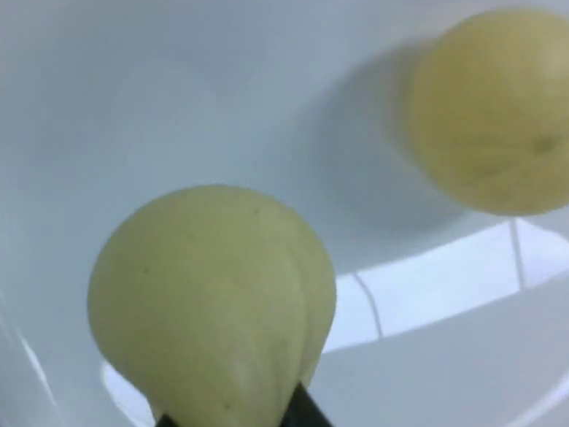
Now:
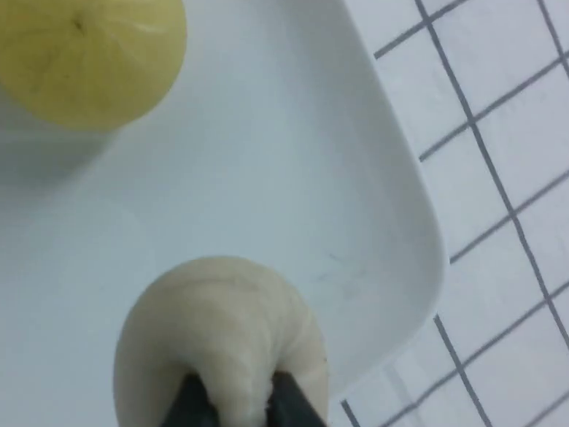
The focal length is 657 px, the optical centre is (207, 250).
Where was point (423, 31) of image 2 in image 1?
out of view
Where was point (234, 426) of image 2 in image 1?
moved
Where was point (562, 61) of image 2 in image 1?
out of view
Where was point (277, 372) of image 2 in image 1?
on the gripper
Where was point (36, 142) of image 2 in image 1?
[412, 198]
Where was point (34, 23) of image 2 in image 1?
[502, 137]
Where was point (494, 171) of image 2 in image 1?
out of view
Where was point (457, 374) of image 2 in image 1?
out of view
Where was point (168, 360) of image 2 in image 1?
moved
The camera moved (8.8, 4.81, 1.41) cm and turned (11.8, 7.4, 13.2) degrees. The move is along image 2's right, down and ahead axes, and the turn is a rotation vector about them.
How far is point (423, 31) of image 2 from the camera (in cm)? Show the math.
Same point in image 1: out of view, so can't triangulate
Depth ≈ 24.3 cm
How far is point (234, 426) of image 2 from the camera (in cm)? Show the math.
Same point in image 1: it moved, so can't triangulate
Depth ≈ 9.6 cm
